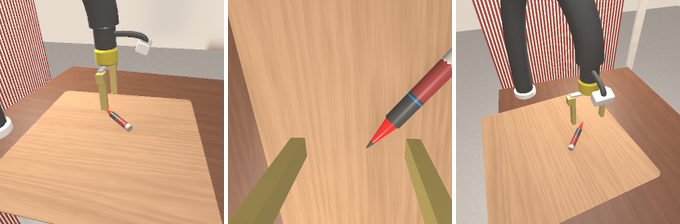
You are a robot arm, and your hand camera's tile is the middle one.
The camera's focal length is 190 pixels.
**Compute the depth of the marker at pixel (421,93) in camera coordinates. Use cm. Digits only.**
15.7

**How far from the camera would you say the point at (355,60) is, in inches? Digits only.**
6.8

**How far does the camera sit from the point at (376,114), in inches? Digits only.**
7.3

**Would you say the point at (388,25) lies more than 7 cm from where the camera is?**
yes

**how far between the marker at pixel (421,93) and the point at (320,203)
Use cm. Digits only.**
17.6

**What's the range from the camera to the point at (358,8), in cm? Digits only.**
15.7

